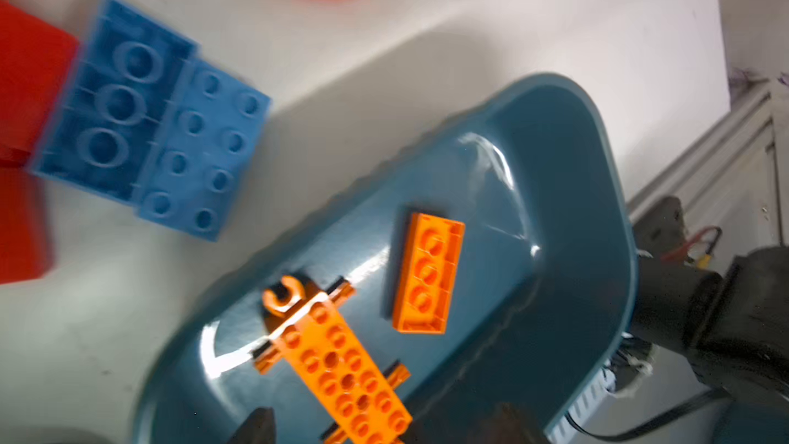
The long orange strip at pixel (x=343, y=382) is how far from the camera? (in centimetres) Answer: Looks like 19.6 centimetres.
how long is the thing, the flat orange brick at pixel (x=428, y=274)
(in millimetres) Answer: I'd guess 66 millimetres.
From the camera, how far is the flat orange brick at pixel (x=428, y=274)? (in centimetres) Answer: It's about 22.0 centimetres away.
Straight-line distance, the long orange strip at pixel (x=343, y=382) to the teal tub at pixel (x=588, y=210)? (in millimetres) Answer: I'd say 171 millimetres.
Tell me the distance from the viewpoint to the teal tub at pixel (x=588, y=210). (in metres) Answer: Depth: 0.225 metres.
